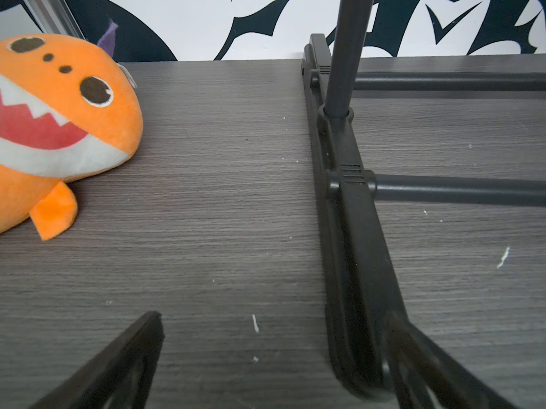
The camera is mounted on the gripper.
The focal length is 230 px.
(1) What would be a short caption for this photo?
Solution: Orange plush shark beside a black rack
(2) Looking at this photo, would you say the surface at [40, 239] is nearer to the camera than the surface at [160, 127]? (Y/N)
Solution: Y
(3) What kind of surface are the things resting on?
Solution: A dark grey wood-grain surface
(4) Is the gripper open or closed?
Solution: Open
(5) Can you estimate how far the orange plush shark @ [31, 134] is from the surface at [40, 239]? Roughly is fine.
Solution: 0.08 meters
